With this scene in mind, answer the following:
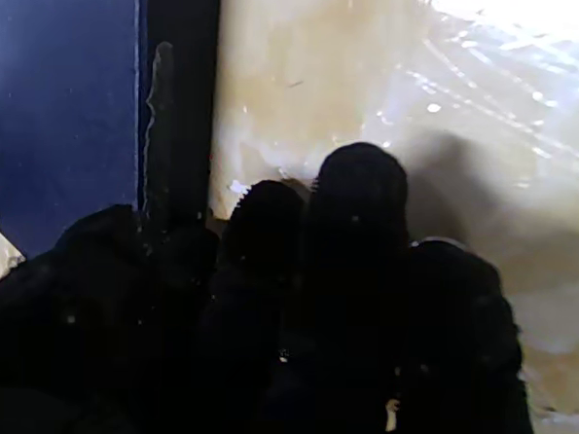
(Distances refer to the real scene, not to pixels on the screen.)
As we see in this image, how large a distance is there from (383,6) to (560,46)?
33 mm

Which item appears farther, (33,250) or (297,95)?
(33,250)

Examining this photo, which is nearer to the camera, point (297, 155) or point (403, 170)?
point (403, 170)

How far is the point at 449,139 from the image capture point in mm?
116

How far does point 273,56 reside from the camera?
138 mm

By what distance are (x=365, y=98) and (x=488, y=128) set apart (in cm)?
2.6

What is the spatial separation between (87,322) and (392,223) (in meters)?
0.058

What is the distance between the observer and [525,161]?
0.353ft

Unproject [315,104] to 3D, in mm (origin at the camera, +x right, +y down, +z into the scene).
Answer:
(5, -27, 133)

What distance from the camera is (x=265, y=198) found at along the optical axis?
4.76 inches

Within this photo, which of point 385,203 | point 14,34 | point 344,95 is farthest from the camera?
point 14,34

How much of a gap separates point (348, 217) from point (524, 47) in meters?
0.041

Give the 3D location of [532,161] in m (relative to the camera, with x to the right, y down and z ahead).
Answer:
(0.041, -0.010, 0.107)

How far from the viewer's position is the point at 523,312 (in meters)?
0.114

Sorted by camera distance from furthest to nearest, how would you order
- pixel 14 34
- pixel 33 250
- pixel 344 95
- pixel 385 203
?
1. pixel 33 250
2. pixel 14 34
3. pixel 344 95
4. pixel 385 203

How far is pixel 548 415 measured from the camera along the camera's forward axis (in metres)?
0.116

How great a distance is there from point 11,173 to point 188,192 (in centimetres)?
10.3

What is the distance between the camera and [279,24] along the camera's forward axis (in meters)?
0.135

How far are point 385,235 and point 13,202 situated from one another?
176 mm

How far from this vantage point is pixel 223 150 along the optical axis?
0.155 metres

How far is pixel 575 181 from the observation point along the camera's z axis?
104 mm

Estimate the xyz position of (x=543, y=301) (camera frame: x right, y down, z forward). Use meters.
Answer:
(0.044, 0.015, 0.111)

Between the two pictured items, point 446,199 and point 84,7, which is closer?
point 446,199
